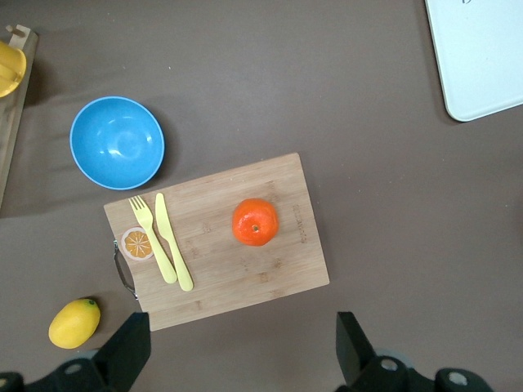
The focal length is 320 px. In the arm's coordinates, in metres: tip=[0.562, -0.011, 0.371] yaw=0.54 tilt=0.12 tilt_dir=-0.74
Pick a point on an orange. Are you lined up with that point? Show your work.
Orange: at (255, 216)
Where the gripper would land: (250, 192)
Gap right in the picture ≈ 0.008 m
Gap up in the picture ≈ -0.024 m
Picture right, in the arm's axes = (cos(yaw), sin(yaw)) = (cos(0.54), sin(0.54)) = (0.858, 0.514)
Picture up, in the arm's axes = (-sin(yaw), cos(yaw)) = (-0.514, 0.858)
Move = gap right * picture right + gap up * picture up = 0.008 * (0.858, 0.514) + (-0.024) * (-0.514, 0.858) = (0.019, -0.016) m
Target = tip + move = (0.562, -0.011) + (0.019, -0.016) = (0.581, -0.027) m
Distance to move = sqrt(0.019^2 + (-0.016)^2) = 0.025 m
Lined up (within 0.02 m)? 0.025 >= 0.02, so no
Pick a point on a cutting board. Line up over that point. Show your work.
Cutting board: at (237, 275)
Where the gripper would land: (250, 192)
Gap right in the picture ≈ -0.025 m
Gap up in the picture ≈ -0.143 m
Picture right, in the arm's axes = (cos(yaw), sin(yaw)) = (cos(0.54), sin(0.54)) = (0.858, 0.514)
Picture up, in the arm's axes = (-sin(yaw), cos(yaw)) = (-0.514, 0.858)
Move = gap right * picture right + gap up * picture up = -0.025 * (0.858, 0.514) + (-0.143) * (-0.514, 0.858) = (0.052, -0.136) m
Target = tip + move = (0.562, -0.011) + (0.052, -0.136) = (0.614, -0.147) m
Distance to move = sqrt(0.052^2 + (-0.136)^2) = 0.146 m
Lined up to begin with (within 0.02 m)? 0.146 >= 0.02, so no
